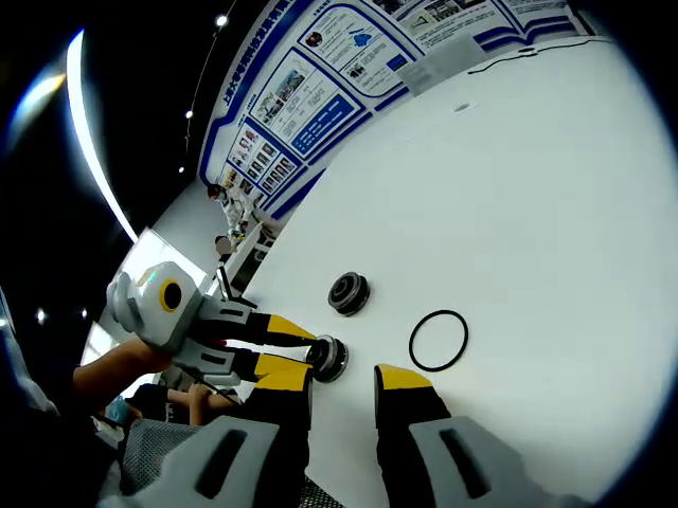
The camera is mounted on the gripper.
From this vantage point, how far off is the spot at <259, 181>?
3.297 metres, roughly.
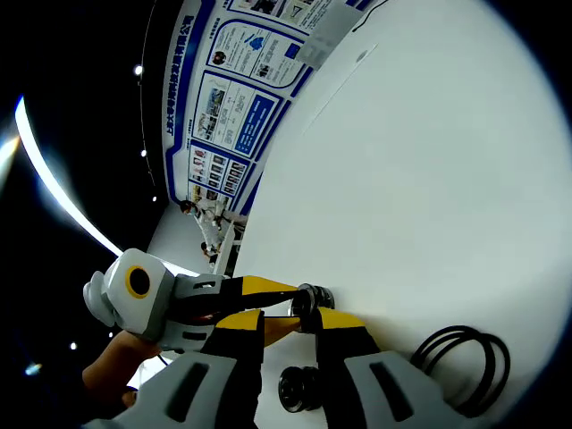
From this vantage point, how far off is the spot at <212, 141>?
2.512 metres, roughly.
